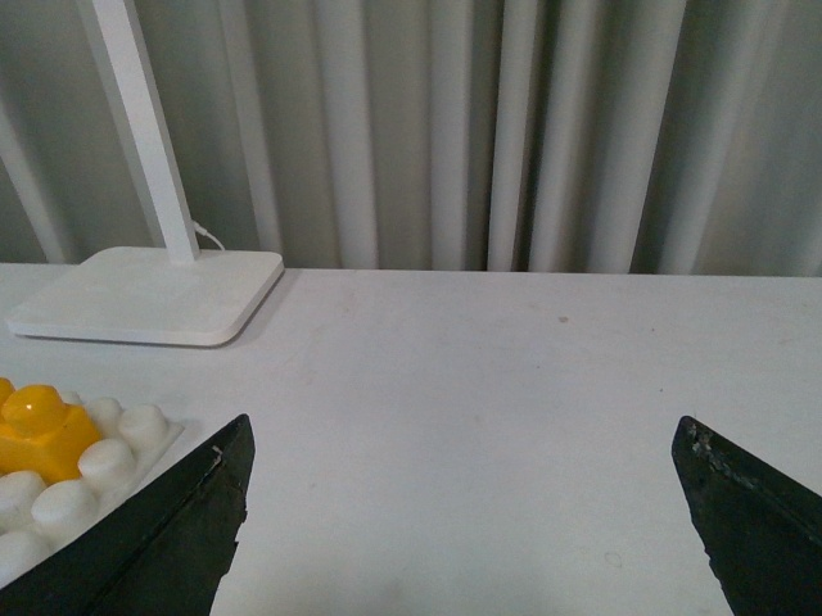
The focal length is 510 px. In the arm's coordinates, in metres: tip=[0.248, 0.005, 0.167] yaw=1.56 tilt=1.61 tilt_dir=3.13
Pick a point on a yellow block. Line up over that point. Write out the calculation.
Yellow block: pixel (46, 433)
Going straight down, the gripper lands: below the image
Offset right in the image ≈ -0.197 m
Offset up in the image ≈ 0.121 m
Image right, in the arm's axes = (cos(yaw), sin(yaw)) = (cos(1.56), sin(1.56)) = (0.011, 1.000)
Image up, in the arm's axes = (-sin(yaw), cos(yaw)) = (-1.000, 0.011)
Move = offset right × image right + offset up × image up = -0.197 × (0.011, 1.000) + 0.121 × (-1.000, 0.011) = (-0.123, -0.196) m
Goal = tip + move = (0.248, 0.005) + (-0.123, -0.196) = (0.125, -0.191) m
Length of the move = √((-0.123)² + (-0.196)²) = 0.231 m
Lined up to begin with (within 0.02 m)? 0.231 ≥ 0.02, so no
